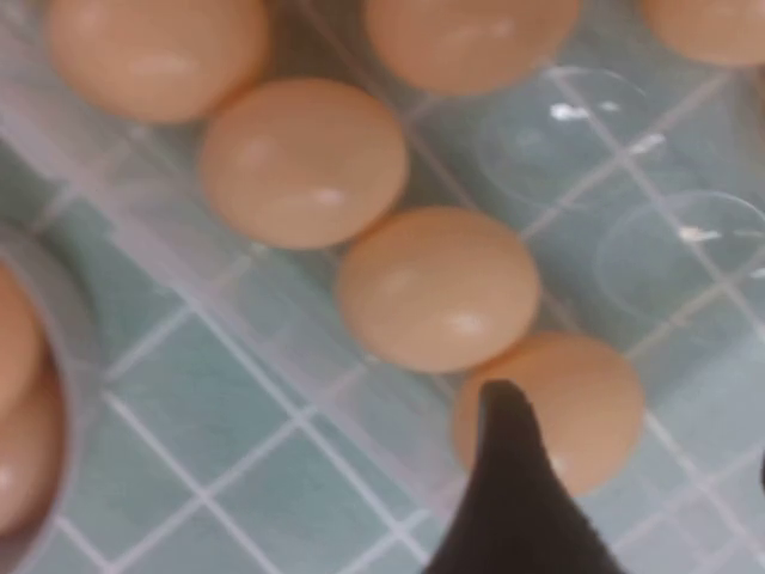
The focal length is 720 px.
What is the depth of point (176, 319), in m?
0.216
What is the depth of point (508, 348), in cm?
18.8
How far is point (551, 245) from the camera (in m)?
0.208
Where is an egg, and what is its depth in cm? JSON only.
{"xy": [150, 60], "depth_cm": 17.1}
